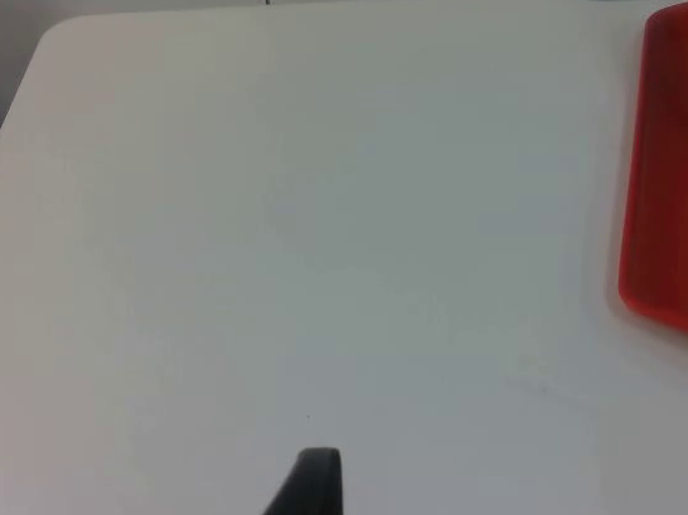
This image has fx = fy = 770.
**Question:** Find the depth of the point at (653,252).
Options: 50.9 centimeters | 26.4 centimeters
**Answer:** 50.9 centimeters

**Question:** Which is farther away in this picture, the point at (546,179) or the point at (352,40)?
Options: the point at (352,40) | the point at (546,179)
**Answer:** the point at (352,40)

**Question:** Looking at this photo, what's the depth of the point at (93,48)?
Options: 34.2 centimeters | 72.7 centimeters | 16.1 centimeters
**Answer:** 72.7 centimeters

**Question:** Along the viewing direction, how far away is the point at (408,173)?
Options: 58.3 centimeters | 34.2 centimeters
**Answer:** 58.3 centimeters

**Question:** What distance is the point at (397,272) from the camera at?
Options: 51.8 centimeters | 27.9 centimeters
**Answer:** 51.8 centimeters

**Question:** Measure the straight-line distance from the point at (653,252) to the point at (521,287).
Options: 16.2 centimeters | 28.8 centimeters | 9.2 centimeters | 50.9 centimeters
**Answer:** 9.2 centimeters

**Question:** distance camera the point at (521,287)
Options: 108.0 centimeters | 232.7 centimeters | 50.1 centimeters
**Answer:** 50.1 centimeters

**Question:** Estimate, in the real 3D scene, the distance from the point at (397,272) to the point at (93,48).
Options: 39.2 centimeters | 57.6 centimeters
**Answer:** 39.2 centimeters

